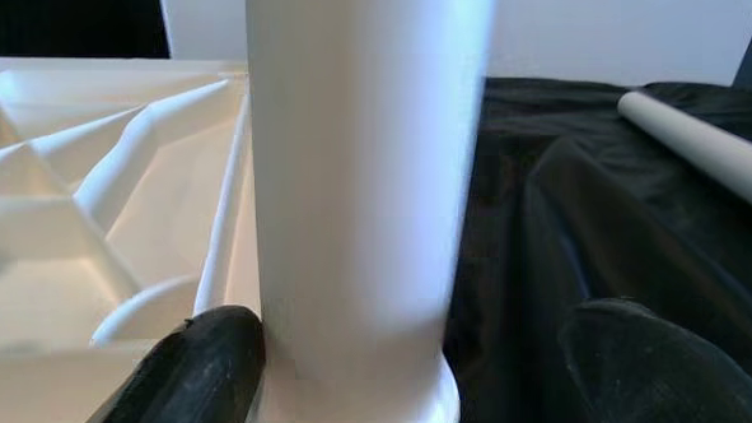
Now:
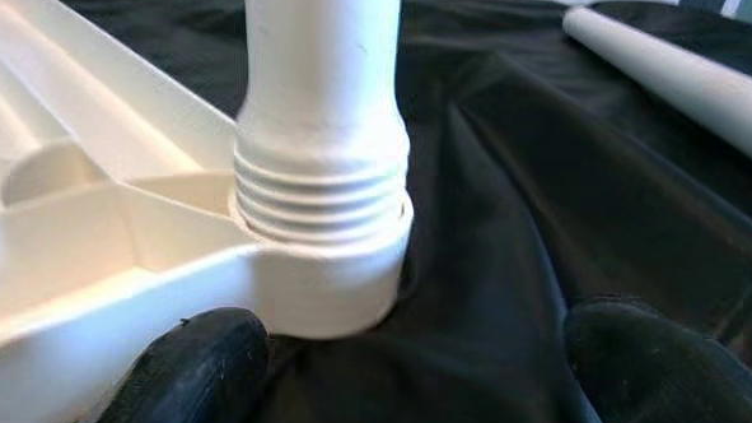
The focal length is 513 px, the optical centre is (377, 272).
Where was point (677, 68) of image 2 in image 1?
[722, 150]
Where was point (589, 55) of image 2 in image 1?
[643, 136]
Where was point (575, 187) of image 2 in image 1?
[630, 252]
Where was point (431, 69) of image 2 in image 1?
[504, 152]
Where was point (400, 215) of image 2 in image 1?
moved
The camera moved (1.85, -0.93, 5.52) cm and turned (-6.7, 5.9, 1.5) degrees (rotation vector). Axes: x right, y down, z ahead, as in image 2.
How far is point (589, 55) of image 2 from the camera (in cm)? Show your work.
Match in image 1: (643, 136)
Lens distortion: small
Without the rotation = (643, 136) rotated by (6.7, -5.9, -1.5) degrees = (584, 71)
Parallax in y = 71 − 55 = 16 px
Pixels from centre = 71 − 272 = -201 px
Depth = (focal length × move down − pixels from centre × move ahead) ÷ parallax = (513 × (-0.93) − (-201) × 5.52) ÷ 16 = (-477.09 − (-1109.52)) ÷ 16 = 632.43 ÷ 16 = 39.5 cm
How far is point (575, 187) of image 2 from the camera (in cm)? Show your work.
Match in image 1: (630, 252)
Lens distortion: small
Without the rotation = (630, 252) rotated by (6.7, -5.9, -1.5) degrees = (568, 188)
Parallax in x = 568 − 575 = -7 px, too small to triangulate
Depth by eye ≈ 20.1 cm
